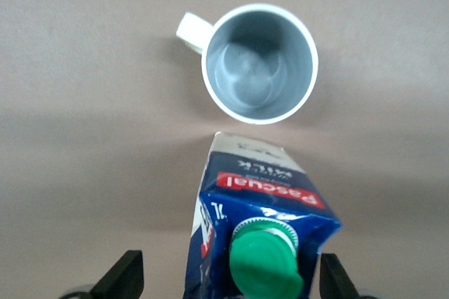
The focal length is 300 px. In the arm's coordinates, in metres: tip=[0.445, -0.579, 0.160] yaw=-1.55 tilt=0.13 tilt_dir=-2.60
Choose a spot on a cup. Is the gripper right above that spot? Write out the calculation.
Cup: at (259, 63)
Where the gripper would land: (232, 269)
Gap right in the picture ≈ 0.032 m
Gap up in the picture ≈ 0.123 m
Picture right, in the arm's axes = (cos(yaw), sin(yaw)) = (cos(-1.55), sin(-1.55)) = (0.021, -1.000)
Picture up, in the arm's axes = (-sin(yaw), cos(yaw)) = (1.000, 0.021)
Move = gap right × picture right + gap up × picture up = 0.032 × (0.021, -1.000) + 0.123 × (1.000, 0.021) = (0.124, -0.029) m
Target = tip + move = (0.445, -0.579) + (0.124, -0.029) = (0.569, -0.608) m
Length of the move = √(0.124² + (-0.029)²) = 0.127 m
Lined up (within 0.02 m)? 0.127 ≥ 0.02, so no
